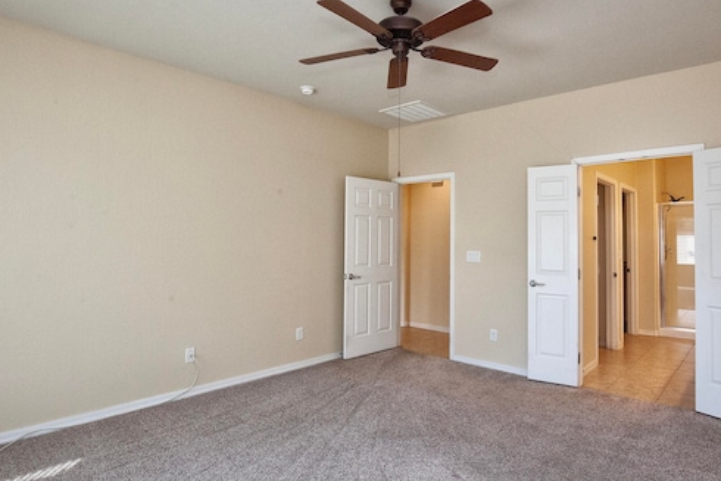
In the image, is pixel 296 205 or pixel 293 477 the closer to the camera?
pixel 293 477

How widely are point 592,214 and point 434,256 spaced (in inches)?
103

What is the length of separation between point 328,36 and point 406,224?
4.24 metres

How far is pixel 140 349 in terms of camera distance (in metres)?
3.73

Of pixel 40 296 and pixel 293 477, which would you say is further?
pixel 40 296

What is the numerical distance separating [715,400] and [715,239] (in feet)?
3.99

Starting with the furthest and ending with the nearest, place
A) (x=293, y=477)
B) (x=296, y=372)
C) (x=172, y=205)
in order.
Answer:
(x=296, y=372) > (x=172, y=205) > (x=293, y=477)

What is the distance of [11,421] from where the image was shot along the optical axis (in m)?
3.19

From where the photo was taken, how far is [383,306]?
17.9 feet

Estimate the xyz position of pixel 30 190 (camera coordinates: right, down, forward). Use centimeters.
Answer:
(-222, -35, 322)

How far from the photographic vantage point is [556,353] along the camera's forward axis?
4.15m

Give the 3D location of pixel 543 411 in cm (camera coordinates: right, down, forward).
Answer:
(144, 133, 349)

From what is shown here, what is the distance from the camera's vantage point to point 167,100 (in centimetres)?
382

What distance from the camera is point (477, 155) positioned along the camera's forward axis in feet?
16.0

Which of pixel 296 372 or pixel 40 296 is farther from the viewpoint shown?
pixel 296 372

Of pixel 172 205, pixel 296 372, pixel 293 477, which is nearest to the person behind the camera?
pixel 293 477

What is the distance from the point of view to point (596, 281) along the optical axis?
4699mm

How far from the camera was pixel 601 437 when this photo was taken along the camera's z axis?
9.81 feet

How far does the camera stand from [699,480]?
2444 millimetres

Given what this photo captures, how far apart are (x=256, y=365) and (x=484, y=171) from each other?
306cm

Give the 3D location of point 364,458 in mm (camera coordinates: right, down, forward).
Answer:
(32, 1312, 2802)

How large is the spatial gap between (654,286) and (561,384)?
3242 mm

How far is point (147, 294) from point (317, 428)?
173 cm
